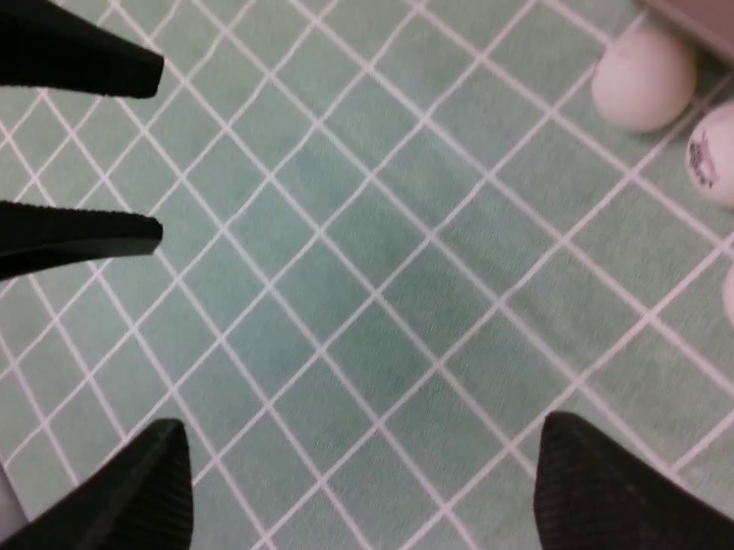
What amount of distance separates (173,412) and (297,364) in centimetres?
8.1

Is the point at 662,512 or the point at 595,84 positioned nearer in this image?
the point at 662,512

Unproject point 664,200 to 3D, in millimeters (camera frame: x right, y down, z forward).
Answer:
(126, -32, 302)

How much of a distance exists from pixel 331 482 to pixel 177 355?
0.386 feet

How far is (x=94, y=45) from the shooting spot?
206 millimetres

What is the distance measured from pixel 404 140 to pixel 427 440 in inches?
5.94

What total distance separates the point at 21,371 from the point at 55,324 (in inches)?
1.49

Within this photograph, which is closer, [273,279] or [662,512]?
[662,512]

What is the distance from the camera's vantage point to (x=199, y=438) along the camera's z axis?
36.6 centimetres

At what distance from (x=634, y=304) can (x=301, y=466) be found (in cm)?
17.1

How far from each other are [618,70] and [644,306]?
9.7cm

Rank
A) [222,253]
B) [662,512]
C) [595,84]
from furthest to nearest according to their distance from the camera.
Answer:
[222,253], [595,84], [662,512]

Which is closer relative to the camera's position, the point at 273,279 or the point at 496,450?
the point at 496,450

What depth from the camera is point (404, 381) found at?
32.8 cm

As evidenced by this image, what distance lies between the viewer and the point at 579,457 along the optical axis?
0.320 feet

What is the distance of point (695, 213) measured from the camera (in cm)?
29.6

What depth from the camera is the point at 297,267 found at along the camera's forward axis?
366 millimetres

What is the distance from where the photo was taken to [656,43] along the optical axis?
280 mm

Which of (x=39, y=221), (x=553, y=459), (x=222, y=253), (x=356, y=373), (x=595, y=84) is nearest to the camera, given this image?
(x=553, y=459)

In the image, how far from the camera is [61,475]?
397mm

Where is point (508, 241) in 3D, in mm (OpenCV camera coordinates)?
(65, -16, 324)

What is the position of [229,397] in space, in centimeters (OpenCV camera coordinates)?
(-7.3, 6.5, 36.5)

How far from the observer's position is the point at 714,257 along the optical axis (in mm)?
289
